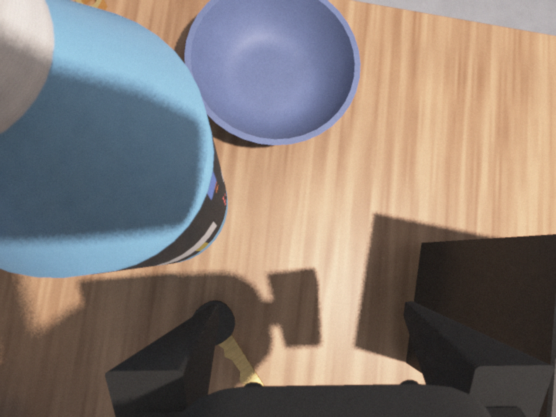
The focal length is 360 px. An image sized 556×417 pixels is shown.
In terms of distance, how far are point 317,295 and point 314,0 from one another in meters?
0.154

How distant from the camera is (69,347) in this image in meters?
0.176

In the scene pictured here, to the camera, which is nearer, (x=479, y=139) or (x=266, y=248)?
(x=266, y=248)

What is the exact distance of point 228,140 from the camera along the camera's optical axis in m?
0.197

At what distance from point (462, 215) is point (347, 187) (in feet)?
0.225

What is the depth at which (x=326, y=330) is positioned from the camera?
18.9cm

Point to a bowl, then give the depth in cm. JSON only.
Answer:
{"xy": [273, 67], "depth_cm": 20.1}

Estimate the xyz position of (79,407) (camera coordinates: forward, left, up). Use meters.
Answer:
(0.173, 0.096, -0.096)

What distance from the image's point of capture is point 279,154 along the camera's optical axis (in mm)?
199

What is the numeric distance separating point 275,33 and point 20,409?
0.230 m

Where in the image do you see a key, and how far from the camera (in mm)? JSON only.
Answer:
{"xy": [231, 342], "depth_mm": 181}

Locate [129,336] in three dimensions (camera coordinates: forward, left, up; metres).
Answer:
(0.179, 0.074, -0.064)

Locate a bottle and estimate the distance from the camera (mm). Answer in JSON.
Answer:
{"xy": [100, 146], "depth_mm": 58}

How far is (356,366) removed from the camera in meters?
0.188

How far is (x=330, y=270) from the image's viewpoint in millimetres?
193

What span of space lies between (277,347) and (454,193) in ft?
0.430

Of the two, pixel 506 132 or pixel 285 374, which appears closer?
pixel 285 374

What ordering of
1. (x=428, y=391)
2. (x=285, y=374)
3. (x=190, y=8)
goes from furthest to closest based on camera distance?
(x=190, y=8) > (x=285, y=374) > (x=428, y=391)

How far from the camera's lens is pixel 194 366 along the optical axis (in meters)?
0.095

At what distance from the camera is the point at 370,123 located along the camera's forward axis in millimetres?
206
